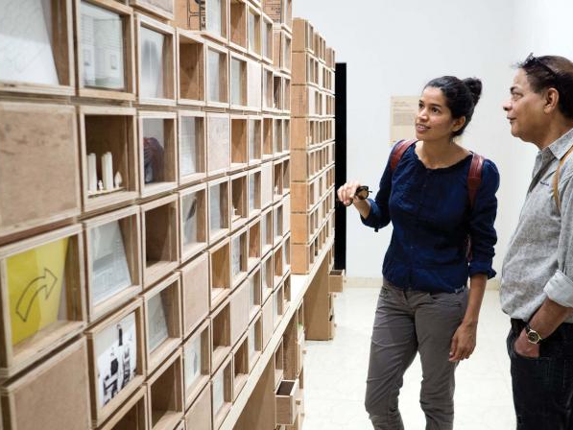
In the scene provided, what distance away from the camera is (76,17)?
0.92 m

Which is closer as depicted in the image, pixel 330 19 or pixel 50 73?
pixel 50 73

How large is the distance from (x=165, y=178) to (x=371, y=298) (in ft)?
14.4

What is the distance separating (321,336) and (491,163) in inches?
103

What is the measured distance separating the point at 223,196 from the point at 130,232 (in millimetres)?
595

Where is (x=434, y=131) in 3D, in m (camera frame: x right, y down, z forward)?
(0.46, -0.26, 1.92)

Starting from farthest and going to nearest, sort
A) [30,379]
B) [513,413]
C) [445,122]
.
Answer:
[513,413] > [445,122] > [30,379]

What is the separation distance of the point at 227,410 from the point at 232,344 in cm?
19

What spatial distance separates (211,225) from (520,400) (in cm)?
95

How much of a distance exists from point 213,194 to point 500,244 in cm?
450

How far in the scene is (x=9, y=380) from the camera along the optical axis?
79 centimetres

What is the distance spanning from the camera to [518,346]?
1.61 metres

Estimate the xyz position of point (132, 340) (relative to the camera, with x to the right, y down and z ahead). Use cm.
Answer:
(-29, 23, 116)

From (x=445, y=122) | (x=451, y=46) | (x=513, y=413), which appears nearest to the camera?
(x=445, y=122)

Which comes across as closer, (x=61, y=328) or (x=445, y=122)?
(x=61, y=328)

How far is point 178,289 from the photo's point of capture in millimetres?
1363

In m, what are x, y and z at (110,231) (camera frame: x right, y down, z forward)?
(-0.31, 0.03, 1.09)

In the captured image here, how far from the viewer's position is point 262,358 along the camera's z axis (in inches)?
85.9

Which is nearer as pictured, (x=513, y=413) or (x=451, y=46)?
(x=513, y=413)

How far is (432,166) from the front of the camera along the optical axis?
1.98 metres

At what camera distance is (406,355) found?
2047 mm

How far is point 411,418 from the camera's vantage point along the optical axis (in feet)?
10.3

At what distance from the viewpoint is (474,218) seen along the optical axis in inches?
75.8
